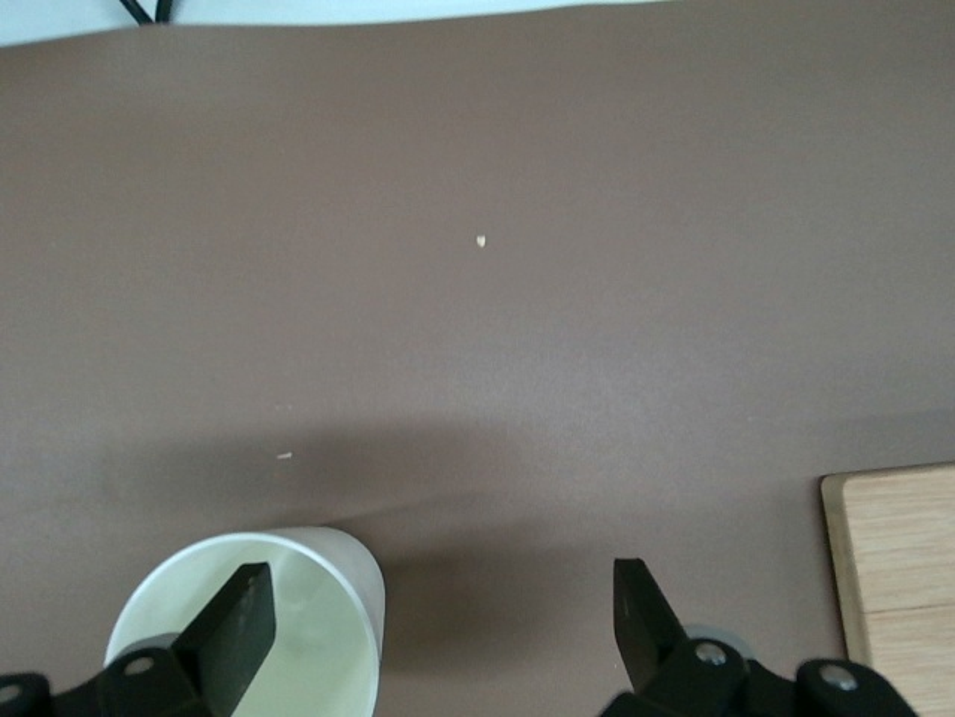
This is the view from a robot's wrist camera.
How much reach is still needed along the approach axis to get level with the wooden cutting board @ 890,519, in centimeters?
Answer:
The approach depth from the fingertips to the wooden cutting board @ 890,519 is about 6.5 centimeters.
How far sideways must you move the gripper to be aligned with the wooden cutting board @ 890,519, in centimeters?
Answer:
The side-to-side move that centers the gripper on the wooden cutting board @ 890,519 is 17.7 centimeters to the right.
